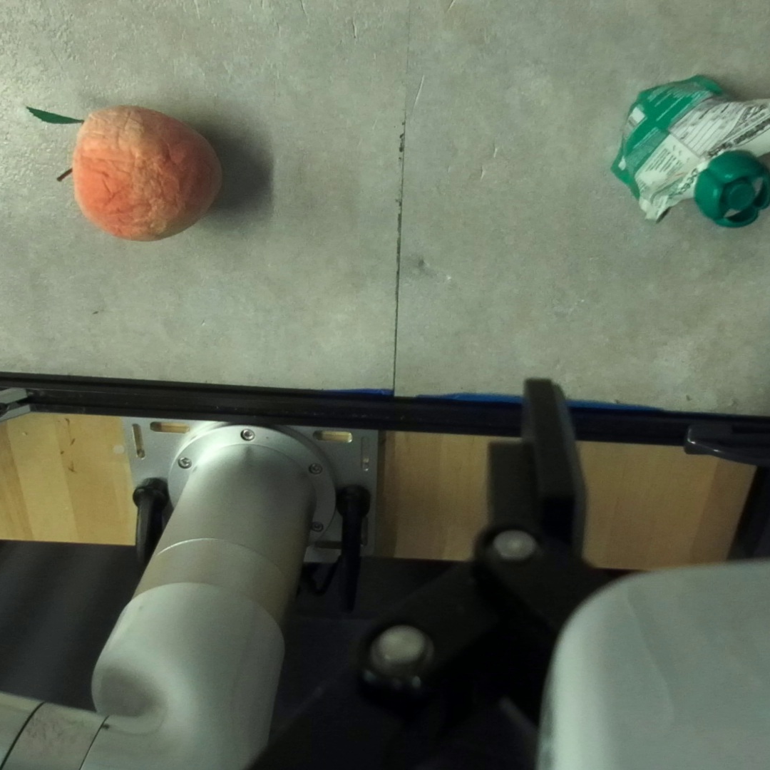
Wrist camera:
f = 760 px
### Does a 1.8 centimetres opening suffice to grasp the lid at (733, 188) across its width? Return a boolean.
False

